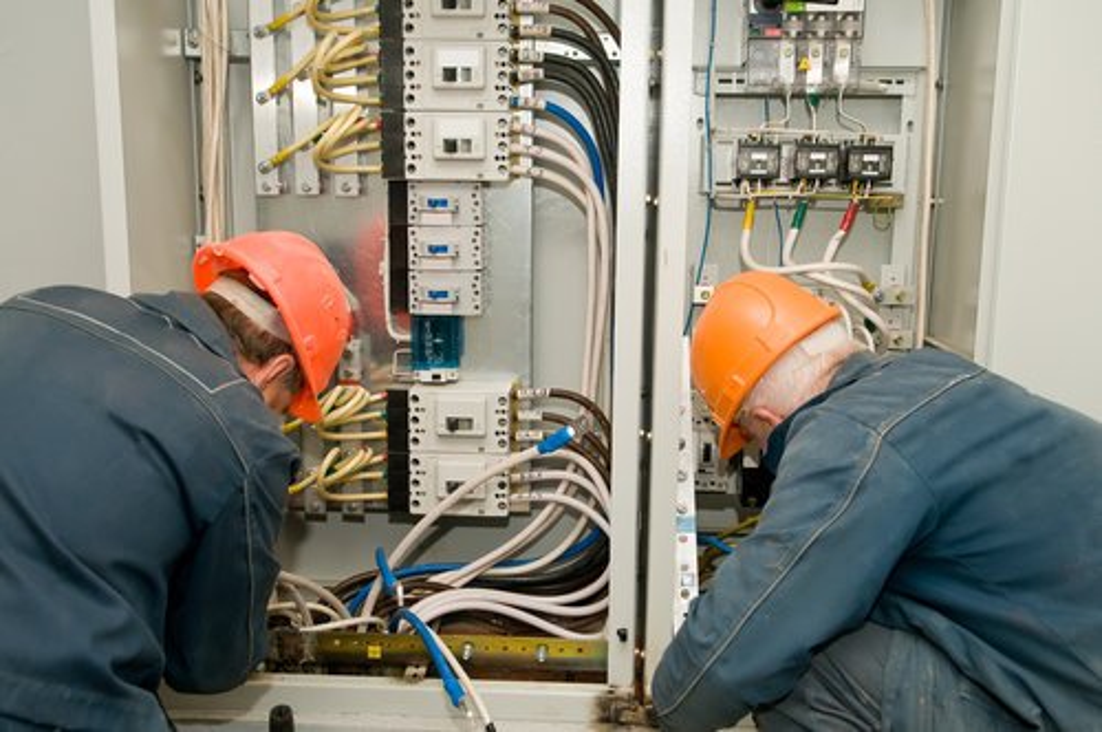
Q: When you look at this photo, can you tell me which of the two, the orange hard hat seen at (292, 298) or the white cable sheath seen at (441, 512), is positioned farther away from the camera that took it?
A: white cable sheath
